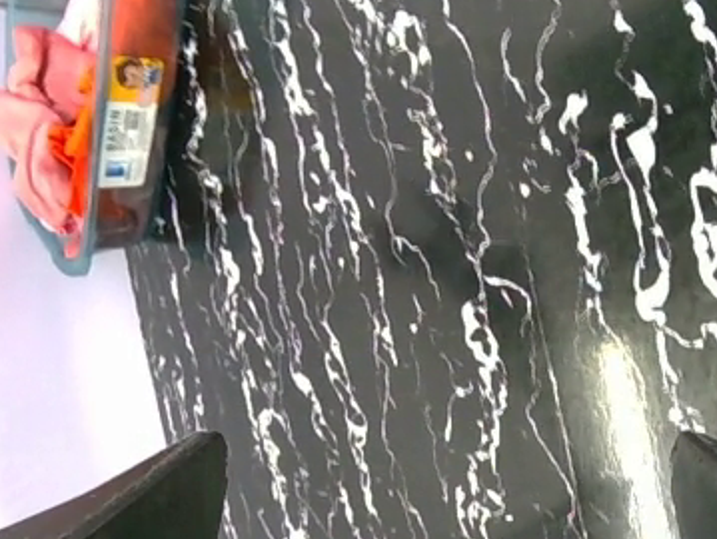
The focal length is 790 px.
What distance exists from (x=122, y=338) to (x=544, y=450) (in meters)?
0.647

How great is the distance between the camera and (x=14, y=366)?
0.900 m

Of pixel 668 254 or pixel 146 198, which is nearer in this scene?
pixel 668 254

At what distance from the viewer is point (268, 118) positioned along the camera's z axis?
2.152 feet

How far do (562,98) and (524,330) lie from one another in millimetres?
132

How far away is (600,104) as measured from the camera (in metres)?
0.398

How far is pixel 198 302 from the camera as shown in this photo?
79.6 cm

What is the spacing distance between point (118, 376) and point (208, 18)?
1.462 ft

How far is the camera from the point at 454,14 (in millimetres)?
477

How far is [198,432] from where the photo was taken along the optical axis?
2.729ft

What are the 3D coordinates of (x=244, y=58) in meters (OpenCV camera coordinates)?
(-0.091, -0.171, 0.675)

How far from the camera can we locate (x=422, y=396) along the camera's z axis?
0.534 metres

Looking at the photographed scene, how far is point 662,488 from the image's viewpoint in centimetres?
38.4

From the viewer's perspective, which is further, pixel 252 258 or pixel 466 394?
pixel 252 258

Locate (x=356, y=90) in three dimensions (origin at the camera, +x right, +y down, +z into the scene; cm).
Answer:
(0.0, -12.3, 56.0)

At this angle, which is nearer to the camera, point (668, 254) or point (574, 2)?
point (668, 254)

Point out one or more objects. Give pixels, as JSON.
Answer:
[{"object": "tub", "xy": [88, 60]}]

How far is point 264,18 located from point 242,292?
23.2 centimetres
